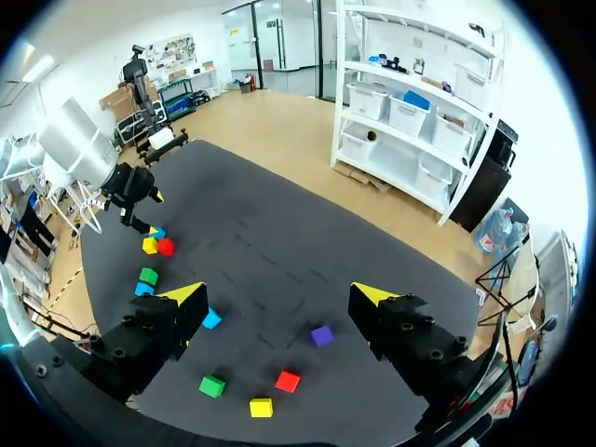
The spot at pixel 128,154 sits 232.0 centimetres from the camera.
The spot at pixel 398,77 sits 85.3 centimetres from the camera.
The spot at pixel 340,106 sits 128.2 centimetres from the camera.
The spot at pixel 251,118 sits 249.9 centimetres from the camera.
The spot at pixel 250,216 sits 47.4 centimetres from the camera.
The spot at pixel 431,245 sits 113.6 centimetres from the camera.
